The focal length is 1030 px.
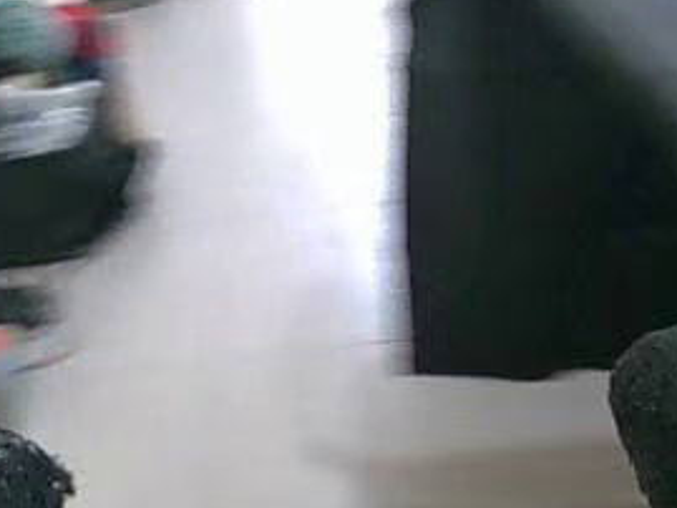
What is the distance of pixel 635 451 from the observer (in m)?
0.102

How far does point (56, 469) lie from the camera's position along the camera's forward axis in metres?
0.111

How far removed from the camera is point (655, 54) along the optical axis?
0.552 metres

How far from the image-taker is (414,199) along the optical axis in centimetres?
121.0
